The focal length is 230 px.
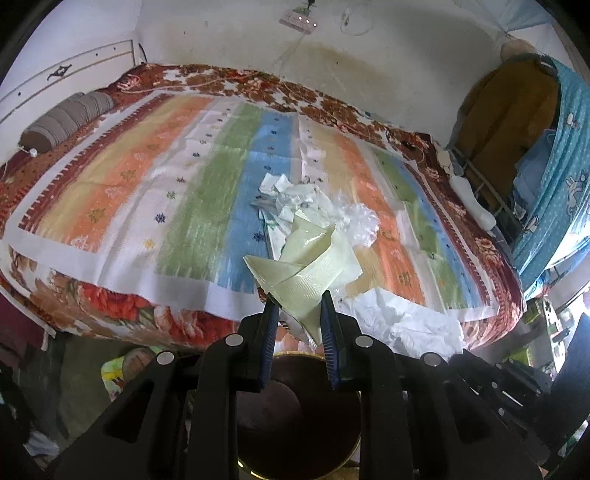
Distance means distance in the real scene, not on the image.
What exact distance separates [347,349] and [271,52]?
1.333m

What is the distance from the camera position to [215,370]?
0.200ft

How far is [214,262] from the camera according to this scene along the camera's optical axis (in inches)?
13.23

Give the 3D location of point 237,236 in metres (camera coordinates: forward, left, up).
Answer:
(0.386, 0.106, 0.013)

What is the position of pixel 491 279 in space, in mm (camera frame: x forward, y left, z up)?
(599, -705, -130)

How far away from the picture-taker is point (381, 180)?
29.68 inches

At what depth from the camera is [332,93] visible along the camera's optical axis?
1070mm

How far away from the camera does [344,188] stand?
604 mm

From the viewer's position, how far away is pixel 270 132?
0.685 meters

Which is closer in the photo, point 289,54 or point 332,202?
point 332,202

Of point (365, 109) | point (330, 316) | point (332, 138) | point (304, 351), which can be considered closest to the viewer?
point (330, 316)

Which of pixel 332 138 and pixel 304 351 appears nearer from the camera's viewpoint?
pixel 304 351

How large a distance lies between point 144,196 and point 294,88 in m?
1.008

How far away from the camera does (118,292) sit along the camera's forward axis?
0.798ft

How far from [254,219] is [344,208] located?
0.175 m

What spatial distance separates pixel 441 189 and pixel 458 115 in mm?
664

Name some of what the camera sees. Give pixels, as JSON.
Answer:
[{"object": "pale green plastic wrapper", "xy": [306, 266]}]

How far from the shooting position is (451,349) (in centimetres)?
13.9
